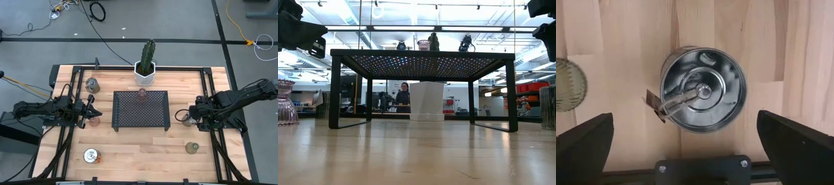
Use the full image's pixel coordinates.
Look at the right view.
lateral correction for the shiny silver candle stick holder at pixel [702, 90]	right
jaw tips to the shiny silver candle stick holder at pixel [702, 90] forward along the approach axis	60 mm
